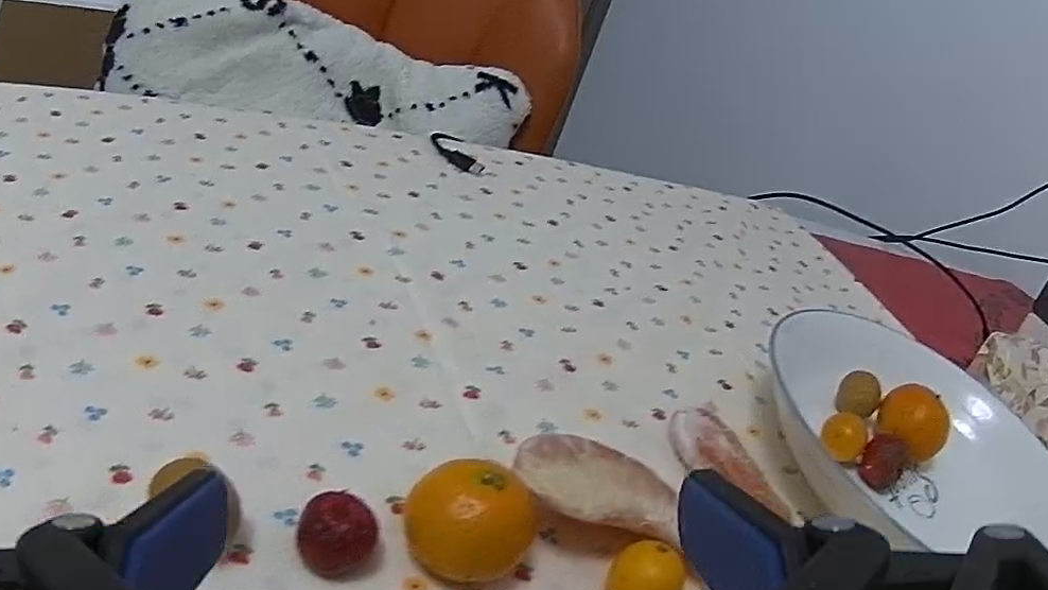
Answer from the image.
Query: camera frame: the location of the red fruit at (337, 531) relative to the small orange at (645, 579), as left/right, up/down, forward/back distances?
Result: 9.1 centimetres to the left, 2.2 centimetres up, 1.7 centimetres back.
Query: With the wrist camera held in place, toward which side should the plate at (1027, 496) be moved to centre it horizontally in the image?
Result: Left.
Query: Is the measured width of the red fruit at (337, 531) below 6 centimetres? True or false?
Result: True.
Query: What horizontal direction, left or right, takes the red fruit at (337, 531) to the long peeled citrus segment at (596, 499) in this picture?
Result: Right.
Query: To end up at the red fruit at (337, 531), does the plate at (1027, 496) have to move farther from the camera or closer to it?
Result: Closer.
